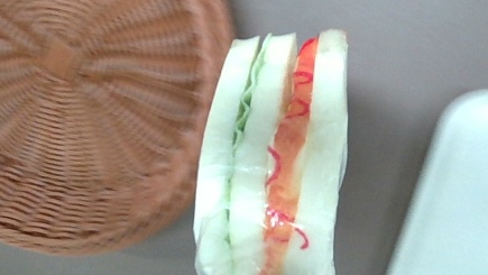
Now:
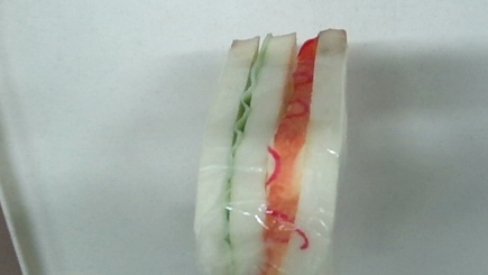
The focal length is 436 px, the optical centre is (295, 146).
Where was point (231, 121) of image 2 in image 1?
moved
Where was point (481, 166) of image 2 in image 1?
out of view
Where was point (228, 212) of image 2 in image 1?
moved
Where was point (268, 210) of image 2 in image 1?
moved
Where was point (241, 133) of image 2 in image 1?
moved
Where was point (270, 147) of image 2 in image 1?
moved
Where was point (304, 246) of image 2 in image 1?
moved
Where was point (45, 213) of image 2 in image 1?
[415, 248]
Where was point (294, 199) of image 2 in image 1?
moved
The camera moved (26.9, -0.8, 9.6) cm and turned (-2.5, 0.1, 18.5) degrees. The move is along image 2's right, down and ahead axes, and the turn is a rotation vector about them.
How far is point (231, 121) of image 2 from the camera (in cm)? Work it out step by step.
Same point in image 1: it moved, so can't triangulate
Depth ≈ 15.9 cm
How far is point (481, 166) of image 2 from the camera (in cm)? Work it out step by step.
Same point in image 1: out of view, so can't triangulate
Depth ≈ 24.7 cm
